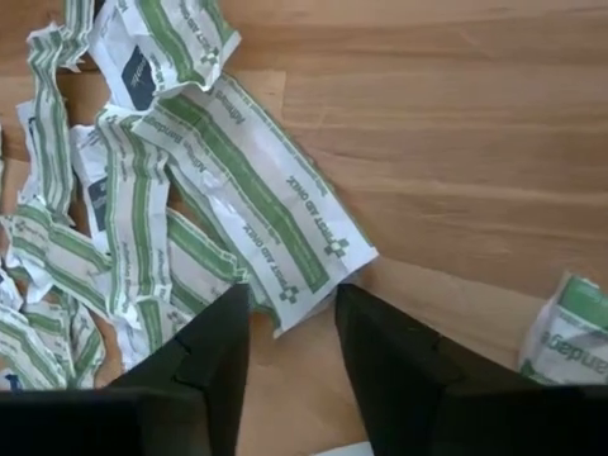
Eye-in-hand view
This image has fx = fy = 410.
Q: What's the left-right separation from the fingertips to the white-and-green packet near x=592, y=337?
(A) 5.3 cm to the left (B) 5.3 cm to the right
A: B
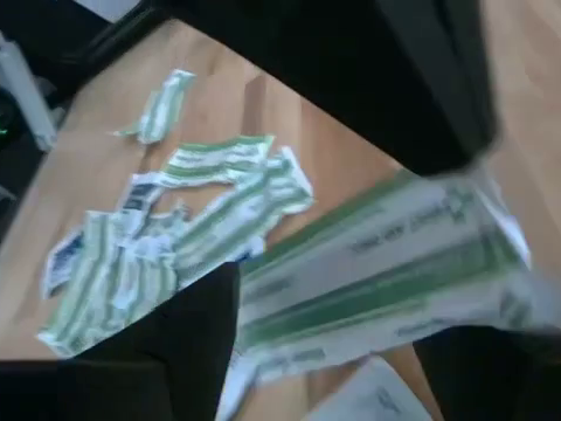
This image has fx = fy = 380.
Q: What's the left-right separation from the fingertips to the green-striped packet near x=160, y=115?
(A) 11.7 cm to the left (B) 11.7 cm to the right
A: A
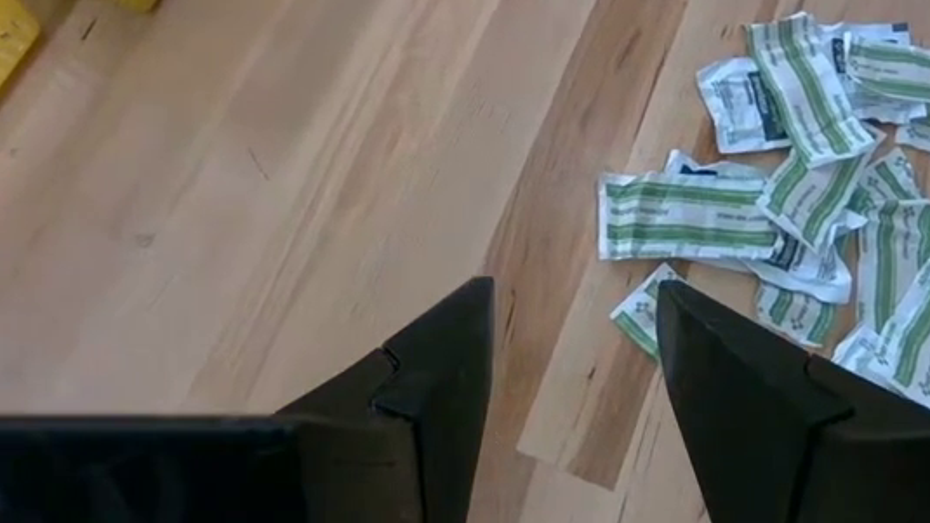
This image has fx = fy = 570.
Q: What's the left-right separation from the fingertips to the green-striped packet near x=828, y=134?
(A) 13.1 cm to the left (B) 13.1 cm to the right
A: B
